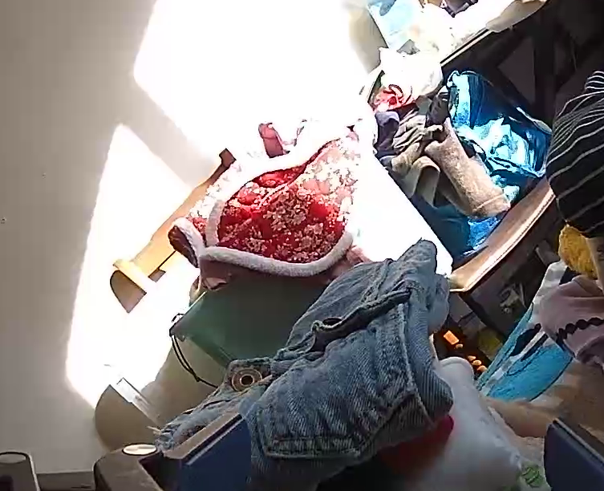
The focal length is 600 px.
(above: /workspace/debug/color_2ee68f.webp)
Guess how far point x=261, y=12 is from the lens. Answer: Point x=261, y=12 appears at a camera distance of 1.518 m.
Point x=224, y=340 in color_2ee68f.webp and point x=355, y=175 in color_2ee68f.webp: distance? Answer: Going straight from point x=224, y=340 in color_2ee68f.webp to point x=355, y=175 in color_2ee68f.webp covers 0.352 m.
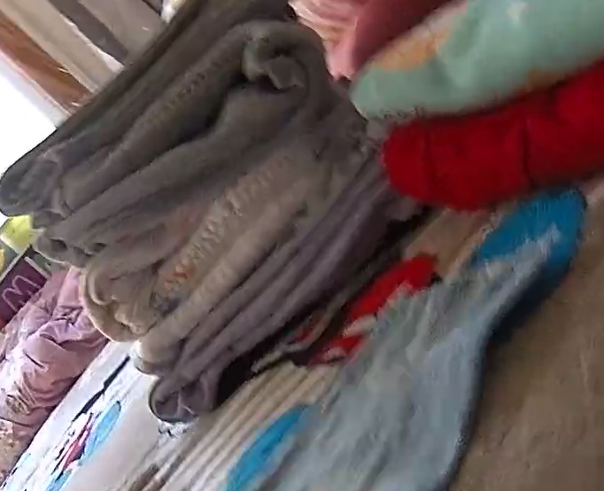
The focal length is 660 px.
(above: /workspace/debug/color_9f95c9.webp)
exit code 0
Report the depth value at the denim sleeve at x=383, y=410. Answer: From the lens, the denim sleeve at x=383, y=410 is about 0.226 m away.
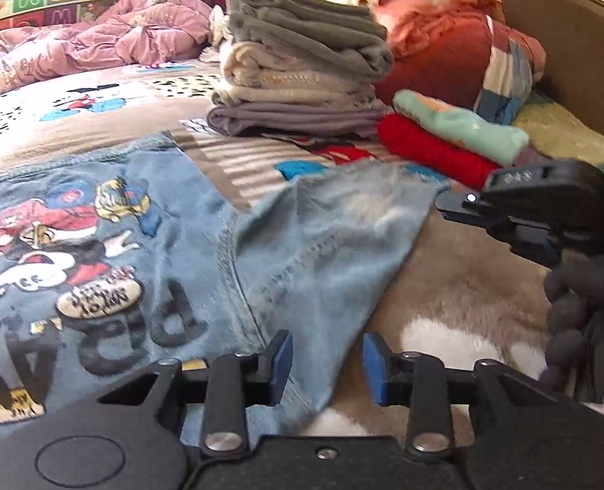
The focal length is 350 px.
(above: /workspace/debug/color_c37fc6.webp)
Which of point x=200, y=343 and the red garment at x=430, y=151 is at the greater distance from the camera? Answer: As for point x=200, y=343 and the red garment at x=430, y=151, the farther away is the red garment at x=430, y=151.
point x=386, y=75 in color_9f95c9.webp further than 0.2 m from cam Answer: yes
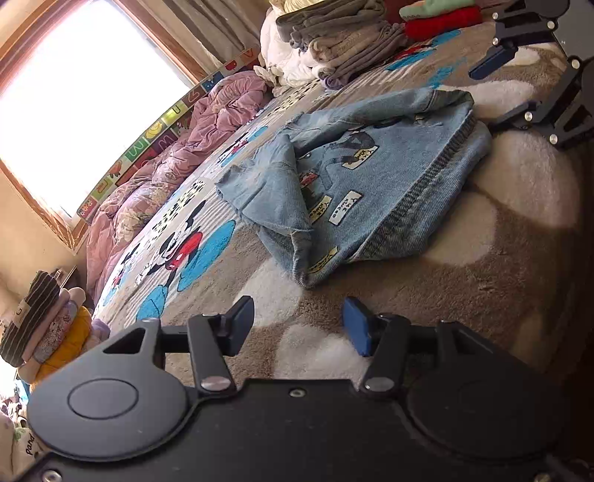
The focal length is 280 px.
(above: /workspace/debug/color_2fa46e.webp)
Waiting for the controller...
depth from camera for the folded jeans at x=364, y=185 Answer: Along the camera's viewing axis, the folded jeans at x=364, y=185 are 0.205 m out.
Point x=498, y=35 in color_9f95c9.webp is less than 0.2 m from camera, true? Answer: no
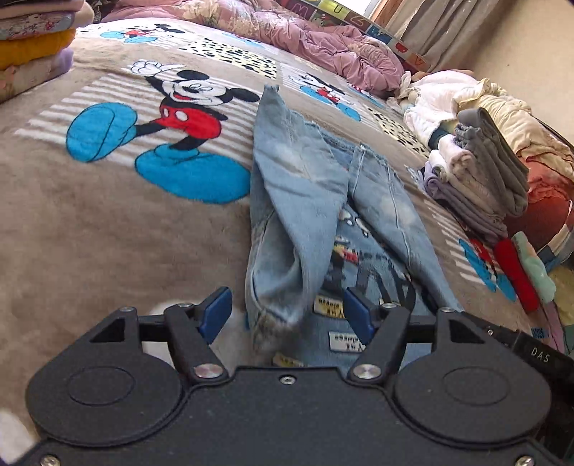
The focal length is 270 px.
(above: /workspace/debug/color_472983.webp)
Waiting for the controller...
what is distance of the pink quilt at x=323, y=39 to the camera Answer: The pink quilt at x=323, y=39 lies at roughly 1.149 m from the camera.
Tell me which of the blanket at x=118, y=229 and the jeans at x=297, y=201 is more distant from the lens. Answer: Of the blanket at x=118, y=229 and the jeans at x=297, y=201, the more distant from the viewpoint is the jeans.
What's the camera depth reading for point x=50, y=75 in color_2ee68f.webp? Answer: Measured from the camera, point x=50, y=75 in color_2ee68f.webp is 1.368 m away.
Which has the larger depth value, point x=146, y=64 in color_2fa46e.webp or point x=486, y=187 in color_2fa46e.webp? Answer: Of the two, point x=146, y=64 in color_2fa46e.webp and point x=486, y=187 in color_2fa46e.webp, the farther is point x=146, y=64 in color_2fa46e.webp.
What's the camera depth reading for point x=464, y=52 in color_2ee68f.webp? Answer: The distance between the lens and point x=464, y=52 in color_2ee68f.webp is 1.172 m.
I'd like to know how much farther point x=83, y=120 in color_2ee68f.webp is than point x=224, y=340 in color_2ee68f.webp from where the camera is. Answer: Behind point x=224, y=340 in color_2ee68f.webp, at a greater camera distance, sits point x=83, y=120 in color_2ee68f.webp, by 0.375 m.
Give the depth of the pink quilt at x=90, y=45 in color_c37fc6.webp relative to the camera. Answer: The z-distance from the camera to the pink quilt at x=90, y=45 in color_c37fc6.webp is 1.007 m.
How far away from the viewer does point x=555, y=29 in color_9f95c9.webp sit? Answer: The estimated depth of point x=555, y=29 in color_9f95c9.webp from the camera is 0.229 m.
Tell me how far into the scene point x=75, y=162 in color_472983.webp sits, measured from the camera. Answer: The camera depth at point x=75, y=162 in color_472983.webp is 0.169 m.
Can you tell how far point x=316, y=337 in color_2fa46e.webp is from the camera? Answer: Point x=316, y=337 in color_2fa46e.webp has a depth from the camera of 0.145 m.
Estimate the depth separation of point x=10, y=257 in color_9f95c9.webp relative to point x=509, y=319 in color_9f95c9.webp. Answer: The depth of point x=10, y=257 in color_9f95c9.webp minus the depth of point x=509, y=319 in color_9f95c9.webp comes out to 1.460 m.
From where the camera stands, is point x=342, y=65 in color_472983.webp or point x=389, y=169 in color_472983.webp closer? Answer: Comparing point x=342, y=65 in color_472983.webp and point x=389, y=169 in color_472983.webp, the smaller distance from the camera belongs to point x=389, y=169 in color_472983.webp.
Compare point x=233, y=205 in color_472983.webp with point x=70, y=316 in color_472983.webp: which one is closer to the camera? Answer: Between point x=233, y=205 in color_472983.webp and point x=70, y=316 in color_472983.webp, the lens is nearest to point x=70, y=316 in color_472983.webp.
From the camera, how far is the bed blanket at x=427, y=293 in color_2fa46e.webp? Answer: The camera sees the bed blanket at x=427, y=293 in color_2fa46e.webp at a depth of 0.128 m.
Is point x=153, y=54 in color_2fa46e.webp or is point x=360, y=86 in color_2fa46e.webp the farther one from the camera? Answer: Between point x=153, y=54 in color_2fa46e.webp and point x=360, y=86 in color_2fa46e.webp, the one lying at greater depth is point x=153, y=54 in color_2fa46e.webp.
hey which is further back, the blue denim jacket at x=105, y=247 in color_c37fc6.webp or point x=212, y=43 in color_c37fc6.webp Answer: When the blue denim jacket at x=105, y=247 in color_c37fc6.webp and point x=212, y=43 in color_c37fc6.webp are compared by camera distance, the farther is point x=212, y=43 in color_c37fc6.webp.
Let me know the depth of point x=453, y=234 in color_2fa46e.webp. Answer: Seen from the camera, point x=453, y=234 in color_2fa46e.webp lies at a depth of 0.139 m.
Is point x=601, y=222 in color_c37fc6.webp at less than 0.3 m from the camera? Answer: yes
